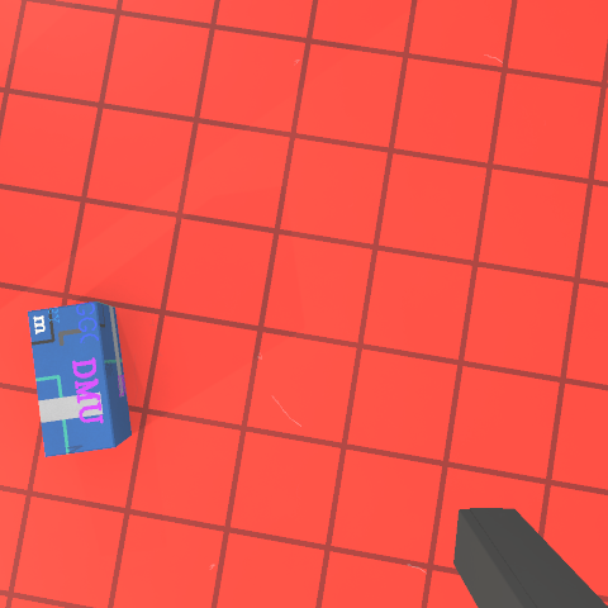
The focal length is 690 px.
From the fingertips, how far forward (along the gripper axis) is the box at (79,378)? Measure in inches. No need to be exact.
~8 inches.

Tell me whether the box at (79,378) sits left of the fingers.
Yes.

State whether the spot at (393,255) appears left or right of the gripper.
Right.

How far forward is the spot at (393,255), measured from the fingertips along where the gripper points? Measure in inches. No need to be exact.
~11 inches.

